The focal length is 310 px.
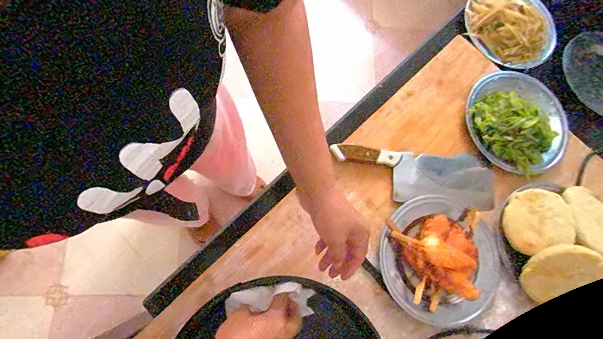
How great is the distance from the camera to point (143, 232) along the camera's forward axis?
1284 millimetres

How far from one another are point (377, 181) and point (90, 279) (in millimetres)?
1280

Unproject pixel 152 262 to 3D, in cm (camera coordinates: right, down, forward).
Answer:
(-59.4, 37.1, 124.6)

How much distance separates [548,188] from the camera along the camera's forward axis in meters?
0.577

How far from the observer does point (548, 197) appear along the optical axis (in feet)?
1.800

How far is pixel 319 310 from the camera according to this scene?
444 millimetres

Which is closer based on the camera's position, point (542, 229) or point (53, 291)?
point (542, 229)

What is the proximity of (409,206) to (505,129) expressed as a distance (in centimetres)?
23.4

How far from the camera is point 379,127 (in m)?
0.588

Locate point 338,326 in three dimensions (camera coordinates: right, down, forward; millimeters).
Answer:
(51, 220, 441)

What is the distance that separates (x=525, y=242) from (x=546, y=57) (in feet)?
1.328

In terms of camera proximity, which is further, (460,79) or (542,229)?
(460,79)

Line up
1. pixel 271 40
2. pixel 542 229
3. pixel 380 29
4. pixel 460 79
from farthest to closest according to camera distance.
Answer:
pixel 380 29 → pixel 460 79 → pixel 542 229 → pixel 271 40

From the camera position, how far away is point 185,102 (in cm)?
21.6

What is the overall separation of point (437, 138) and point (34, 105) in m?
0.579

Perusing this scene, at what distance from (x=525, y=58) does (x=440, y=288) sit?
51.8 centimetres

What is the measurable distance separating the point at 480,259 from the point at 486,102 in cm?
29.4

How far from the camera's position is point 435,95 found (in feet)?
2.010

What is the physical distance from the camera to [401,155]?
1.902 ft

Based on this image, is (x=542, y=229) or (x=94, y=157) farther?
(x=542, y=229)

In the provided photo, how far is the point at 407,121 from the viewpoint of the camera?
23.52 inches

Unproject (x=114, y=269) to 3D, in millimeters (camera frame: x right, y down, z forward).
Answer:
(-750, 404, 1259)

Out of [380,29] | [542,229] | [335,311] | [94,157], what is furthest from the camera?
[380,29]
